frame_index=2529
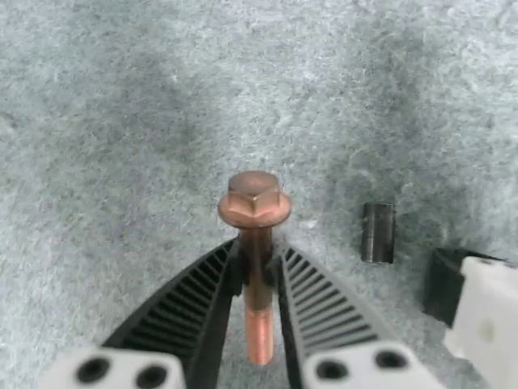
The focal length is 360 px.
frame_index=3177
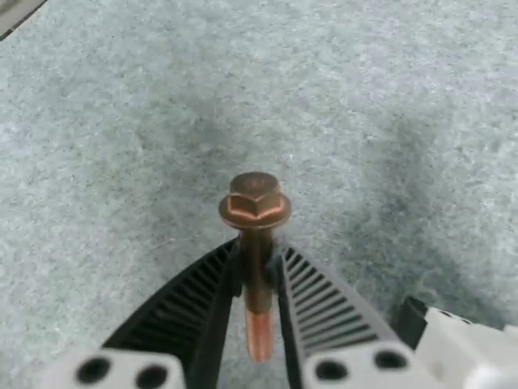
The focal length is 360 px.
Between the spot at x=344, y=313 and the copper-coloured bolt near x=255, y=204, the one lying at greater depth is the copper-coloured bolt near x=255, y=204.
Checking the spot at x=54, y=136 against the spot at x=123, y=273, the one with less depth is the spot at x=123, y=273.
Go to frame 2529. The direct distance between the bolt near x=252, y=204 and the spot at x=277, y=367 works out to 14.2 centimeters.
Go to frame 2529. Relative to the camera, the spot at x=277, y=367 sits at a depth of 21.2 centimeters.
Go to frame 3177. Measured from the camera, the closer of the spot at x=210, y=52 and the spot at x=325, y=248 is the spot at x=325, y=248.
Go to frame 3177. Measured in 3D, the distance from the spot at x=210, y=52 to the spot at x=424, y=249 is 23.0 centimeters.
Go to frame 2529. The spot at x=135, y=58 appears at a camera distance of 24.5 centimeters.
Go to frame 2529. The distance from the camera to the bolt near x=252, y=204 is 10.9 centimeters.
